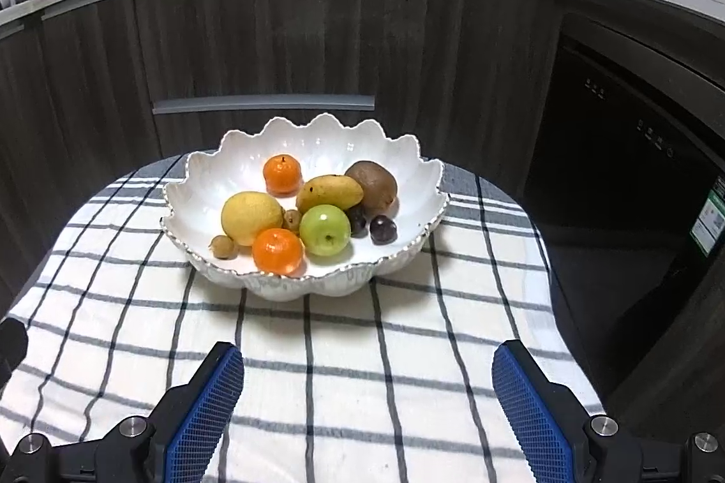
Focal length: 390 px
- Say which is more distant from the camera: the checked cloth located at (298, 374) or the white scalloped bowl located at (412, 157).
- The white scalloped bowl.
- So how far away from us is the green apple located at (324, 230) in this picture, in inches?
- 14 inches.
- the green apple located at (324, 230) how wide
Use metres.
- 0.05 metres.
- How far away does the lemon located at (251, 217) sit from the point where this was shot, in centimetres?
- 35 centimetres.
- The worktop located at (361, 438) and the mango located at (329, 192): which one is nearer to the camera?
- The worktop.
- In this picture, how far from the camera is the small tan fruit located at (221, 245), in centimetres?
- 35 centimetres.
